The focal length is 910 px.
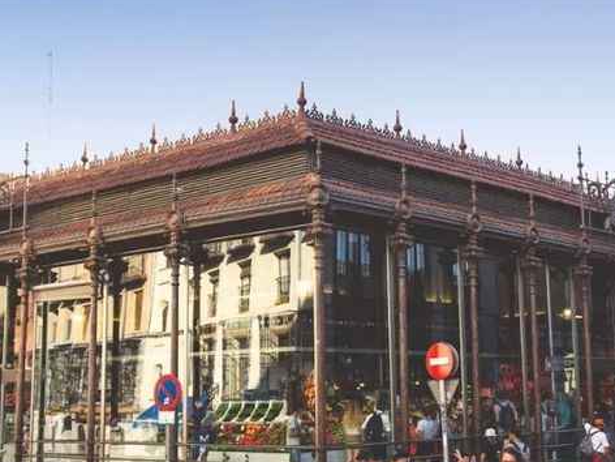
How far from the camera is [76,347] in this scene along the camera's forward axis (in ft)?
72.5

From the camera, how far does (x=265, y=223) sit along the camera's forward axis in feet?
58.5

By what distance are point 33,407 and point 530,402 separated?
12218 millimetres

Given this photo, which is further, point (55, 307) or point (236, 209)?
point (55, 307)

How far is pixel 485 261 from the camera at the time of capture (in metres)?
21.3

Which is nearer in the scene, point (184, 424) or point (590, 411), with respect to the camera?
point (184, 424)

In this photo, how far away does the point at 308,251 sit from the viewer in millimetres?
17765

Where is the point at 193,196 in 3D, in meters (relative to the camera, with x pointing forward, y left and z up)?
(19.04, 2.38, 0.72)

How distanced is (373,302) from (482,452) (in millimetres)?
3731

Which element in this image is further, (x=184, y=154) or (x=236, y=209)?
(x=184, y=154)

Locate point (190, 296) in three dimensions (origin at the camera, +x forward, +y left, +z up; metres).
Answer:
(19.20, 2.45, -1.39)

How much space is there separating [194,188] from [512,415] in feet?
29.4

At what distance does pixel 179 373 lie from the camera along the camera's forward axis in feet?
63.5

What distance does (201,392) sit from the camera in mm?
18833

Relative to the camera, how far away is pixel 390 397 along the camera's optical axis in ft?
60.1

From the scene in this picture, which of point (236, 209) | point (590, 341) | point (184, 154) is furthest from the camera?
point (590, 341)

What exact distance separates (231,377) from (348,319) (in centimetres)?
274

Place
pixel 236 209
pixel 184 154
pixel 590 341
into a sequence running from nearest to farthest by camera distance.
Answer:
pixel 236 209 → pixel 184 154 → pixel 590 341

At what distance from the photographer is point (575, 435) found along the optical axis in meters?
22.2

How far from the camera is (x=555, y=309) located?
2316 centimetres

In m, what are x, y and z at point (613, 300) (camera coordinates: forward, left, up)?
(26.37, -8.85, -2.02)

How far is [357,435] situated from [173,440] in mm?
3753

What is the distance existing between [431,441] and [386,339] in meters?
2.22
